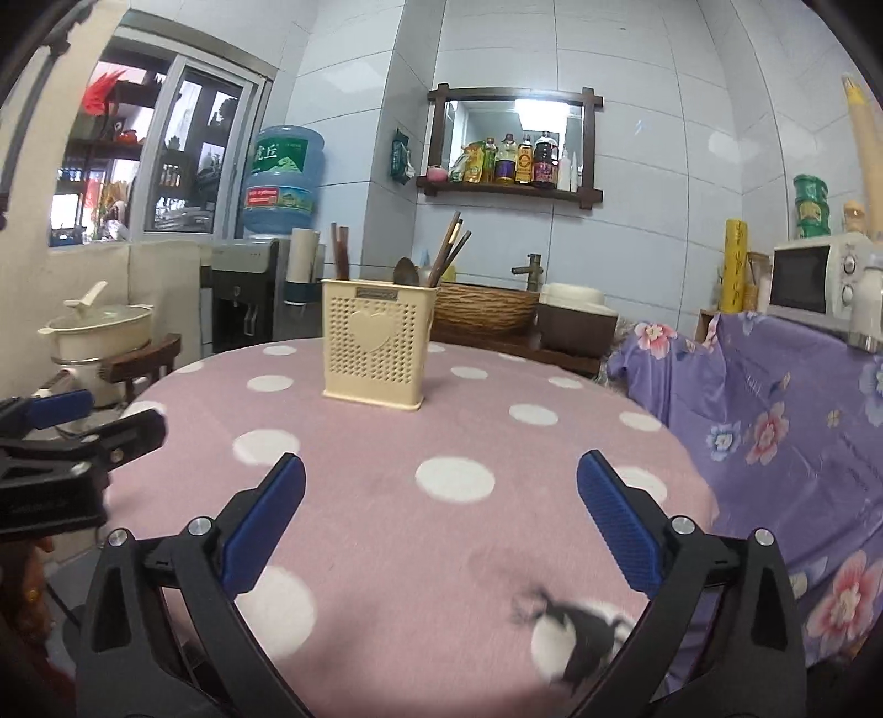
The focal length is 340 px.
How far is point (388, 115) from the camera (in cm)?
101.2
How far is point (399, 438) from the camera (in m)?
0.350
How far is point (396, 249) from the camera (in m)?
1.318
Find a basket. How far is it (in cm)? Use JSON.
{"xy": [375, 325], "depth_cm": 40.3}
